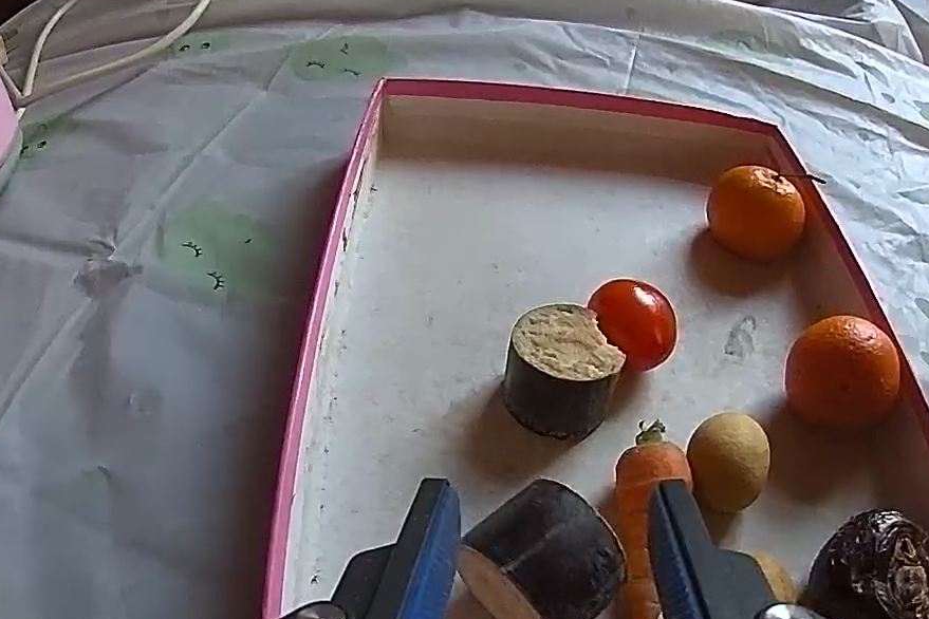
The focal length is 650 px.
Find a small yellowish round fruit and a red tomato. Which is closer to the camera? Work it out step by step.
Small yellowish round fruit: pixel (727, 451), depth ~ 17.3 cm
Red tomato: pixel (633, 313), depth ~ 20.0 cm
Comparison: 17.3 < 20.0
Closer to the camera: small yellowish round fruit
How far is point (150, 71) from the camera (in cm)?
30.8
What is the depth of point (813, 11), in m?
0.623
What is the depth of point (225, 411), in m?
0.182
